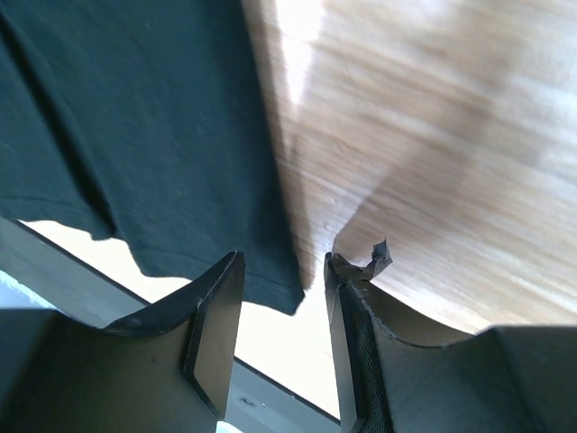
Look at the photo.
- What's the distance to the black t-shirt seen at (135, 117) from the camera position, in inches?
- Roughly 6.1 inches.
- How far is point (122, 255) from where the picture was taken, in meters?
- I'd estimate 0.240 meters.
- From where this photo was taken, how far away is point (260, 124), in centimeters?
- Roughly 12.8 centimeters.
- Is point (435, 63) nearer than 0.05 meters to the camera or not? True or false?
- False.
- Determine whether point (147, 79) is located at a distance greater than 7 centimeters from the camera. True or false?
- True.
